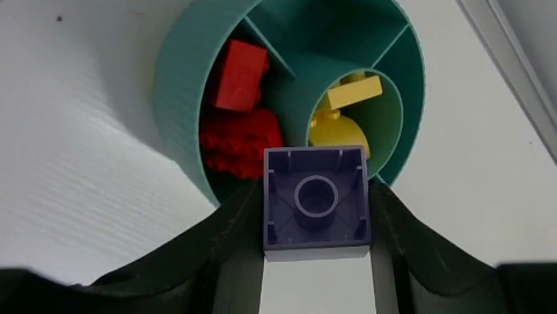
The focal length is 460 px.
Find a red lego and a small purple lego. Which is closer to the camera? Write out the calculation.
Red lego: at (240, 68), depth ≈ 20.9 cm
Small purple lego: at (315, 184), depth ≈ 13.7 cm
Depths: 13.7 < 20.9
Answer: small purple lego
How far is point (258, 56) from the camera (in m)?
0.213
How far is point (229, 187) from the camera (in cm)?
23.9
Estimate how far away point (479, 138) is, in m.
0.507
